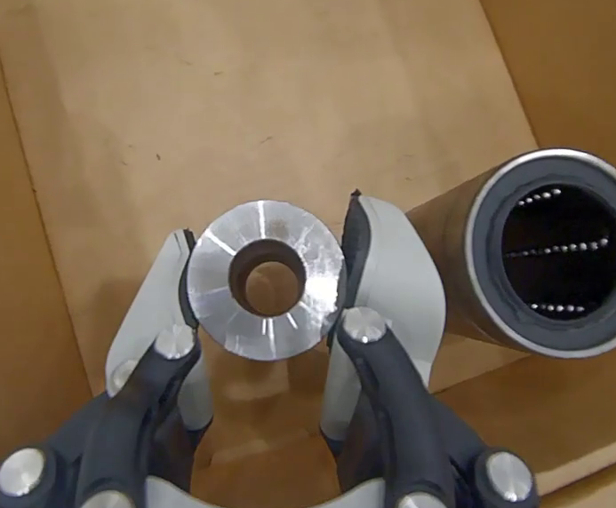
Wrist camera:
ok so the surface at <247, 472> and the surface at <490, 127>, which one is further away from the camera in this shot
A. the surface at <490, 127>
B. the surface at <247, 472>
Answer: A
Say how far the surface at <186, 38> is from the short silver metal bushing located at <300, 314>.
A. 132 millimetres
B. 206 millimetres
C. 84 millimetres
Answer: A
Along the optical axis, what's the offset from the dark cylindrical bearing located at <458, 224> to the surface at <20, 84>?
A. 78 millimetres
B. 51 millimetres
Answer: B
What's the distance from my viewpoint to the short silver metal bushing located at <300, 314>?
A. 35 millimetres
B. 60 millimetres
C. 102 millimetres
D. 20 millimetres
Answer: C
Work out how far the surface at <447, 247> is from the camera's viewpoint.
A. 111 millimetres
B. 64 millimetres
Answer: A
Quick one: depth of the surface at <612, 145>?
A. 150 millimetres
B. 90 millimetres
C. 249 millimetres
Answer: A
